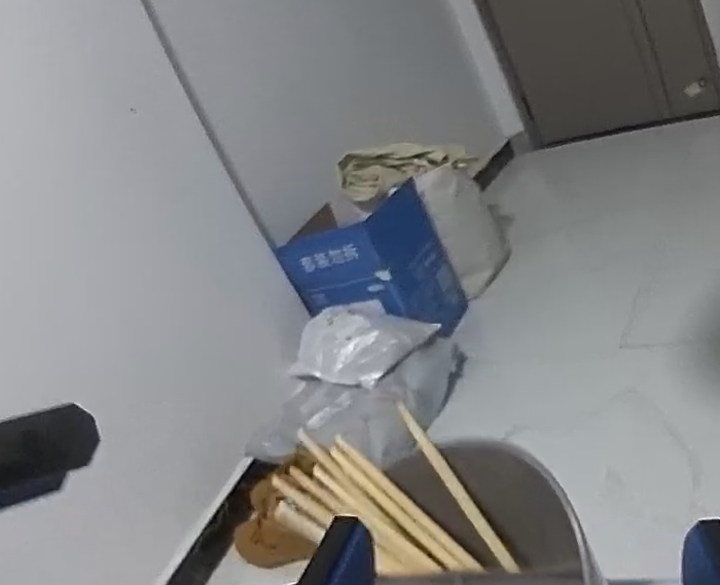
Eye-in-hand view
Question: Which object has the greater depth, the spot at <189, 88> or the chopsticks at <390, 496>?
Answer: spot at <189, 88>

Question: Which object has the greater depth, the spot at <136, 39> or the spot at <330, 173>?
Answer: spot at <330, 173>

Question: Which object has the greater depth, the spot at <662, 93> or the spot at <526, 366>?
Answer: spot at <662, 93>

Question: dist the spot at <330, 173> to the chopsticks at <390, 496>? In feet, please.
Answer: 5.1

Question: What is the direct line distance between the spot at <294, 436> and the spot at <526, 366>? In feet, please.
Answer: 1.7

